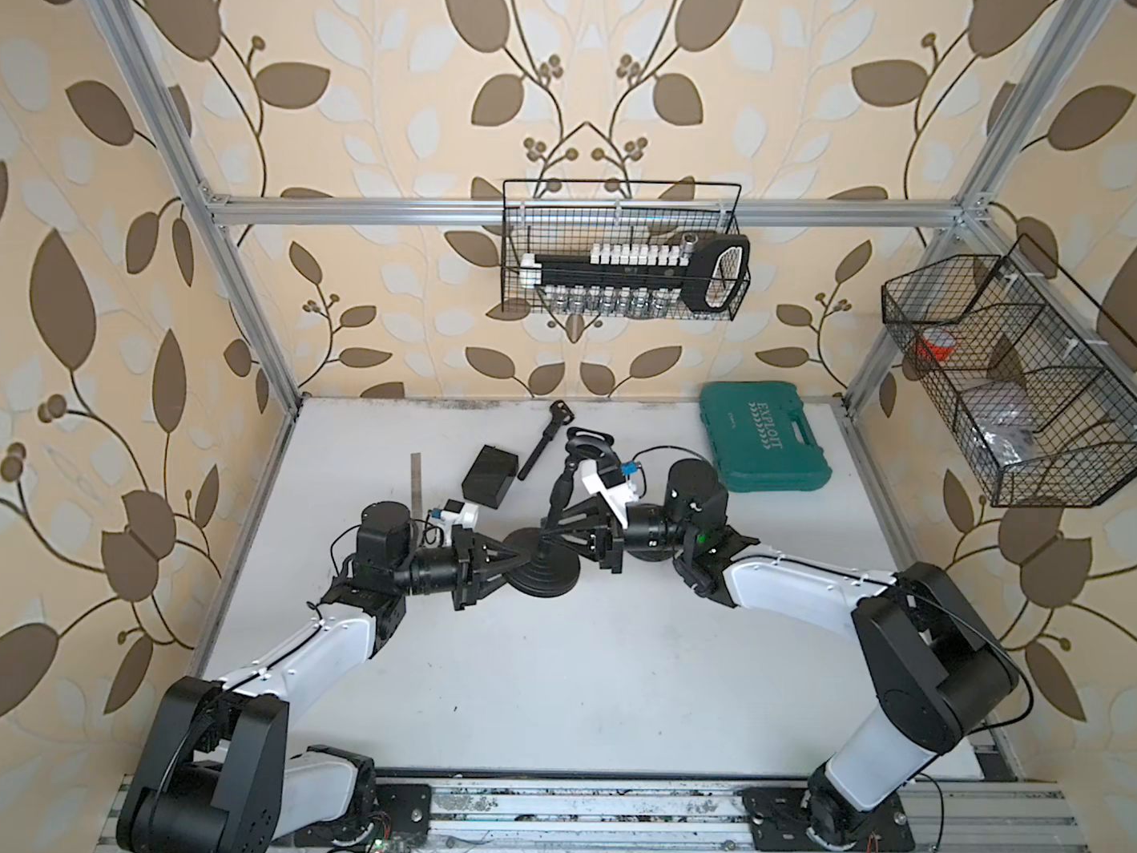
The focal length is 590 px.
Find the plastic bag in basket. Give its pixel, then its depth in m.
(1007, 423), 0.754 m
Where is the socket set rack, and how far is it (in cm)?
(710, 273), 85.4 cm
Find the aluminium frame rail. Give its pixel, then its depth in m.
(464, 812), 0.766 m
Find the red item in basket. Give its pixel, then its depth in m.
(934, 342), 0.892 m
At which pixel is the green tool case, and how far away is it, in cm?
(761, 430), 110.7 cm
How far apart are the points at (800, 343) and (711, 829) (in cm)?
85.4
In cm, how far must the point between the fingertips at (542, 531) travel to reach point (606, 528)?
8.7
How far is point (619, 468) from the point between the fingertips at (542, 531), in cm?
14.0
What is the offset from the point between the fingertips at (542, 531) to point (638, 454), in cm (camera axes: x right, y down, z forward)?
11.2, -9.8, -7.1
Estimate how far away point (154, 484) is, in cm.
83.8
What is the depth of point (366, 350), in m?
1.176
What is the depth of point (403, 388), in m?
1.247
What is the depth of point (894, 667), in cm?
47.5
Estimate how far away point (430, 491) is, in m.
1.081
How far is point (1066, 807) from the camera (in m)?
0.767
